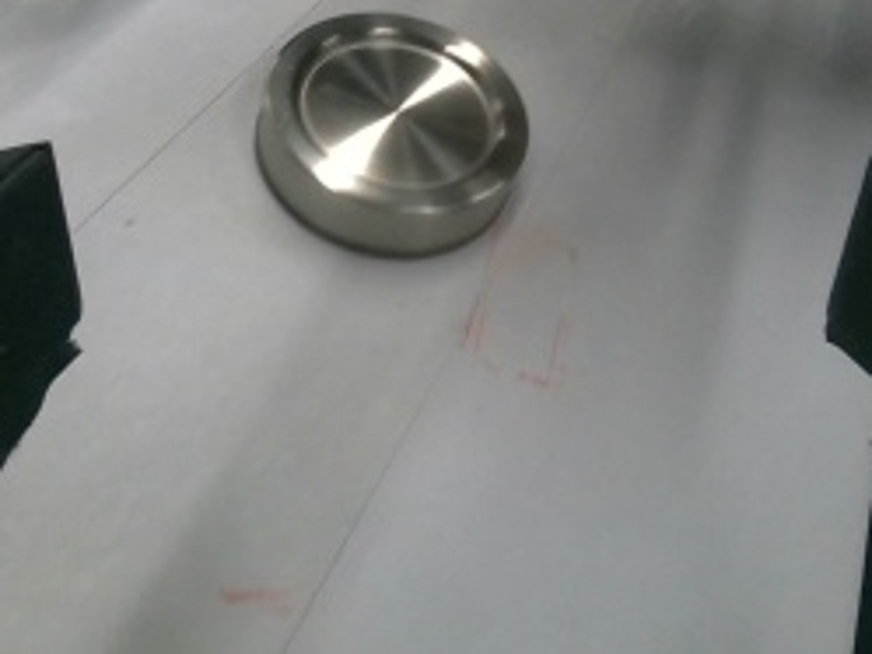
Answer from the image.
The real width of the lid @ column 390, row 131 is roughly 69 mm.
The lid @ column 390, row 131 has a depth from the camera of 198 mm.
